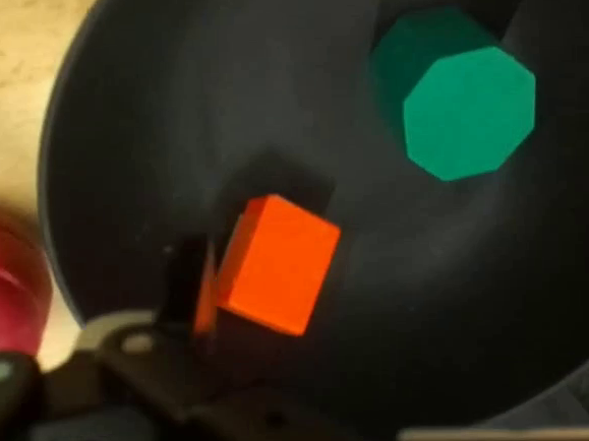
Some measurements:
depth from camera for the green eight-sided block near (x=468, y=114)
Its depth is about 202 millimeters.
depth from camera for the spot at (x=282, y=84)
Its depth is about 233 millimeters.
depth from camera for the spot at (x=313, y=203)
Its depth is about 255 millimeters.
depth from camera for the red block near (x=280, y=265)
Its depth is about 234 millimeters.
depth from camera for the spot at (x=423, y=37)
Its depth is about 207 millimeters.
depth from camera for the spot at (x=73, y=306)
Its depth is about 188 millimeters.
